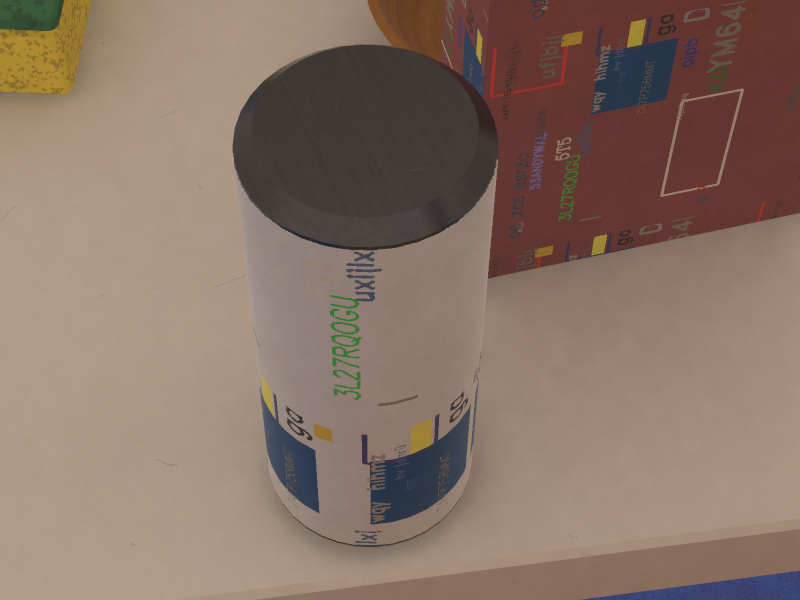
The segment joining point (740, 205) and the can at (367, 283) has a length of 18.3 cm.
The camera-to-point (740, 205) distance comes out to 47.5 cm.
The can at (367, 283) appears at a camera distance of 32.6 cm.
